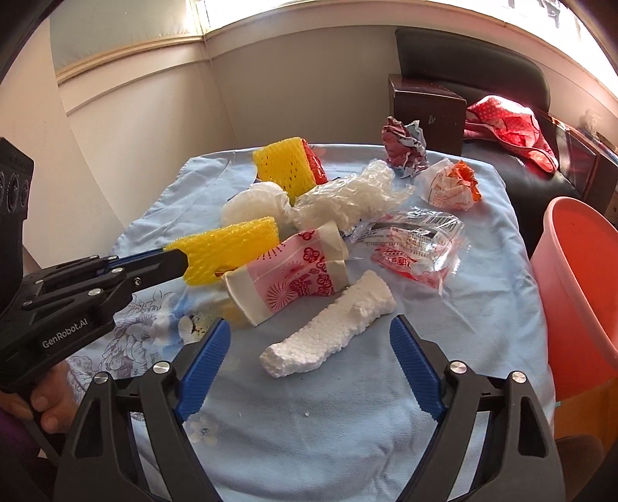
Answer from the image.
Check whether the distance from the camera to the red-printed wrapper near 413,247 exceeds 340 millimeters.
no
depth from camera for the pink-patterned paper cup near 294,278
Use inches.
6.4 inches
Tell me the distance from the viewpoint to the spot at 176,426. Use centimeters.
4.6 centimeters
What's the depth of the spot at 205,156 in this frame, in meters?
0.399 meters
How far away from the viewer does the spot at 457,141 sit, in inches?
17.9 inches
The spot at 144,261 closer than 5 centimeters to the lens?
no
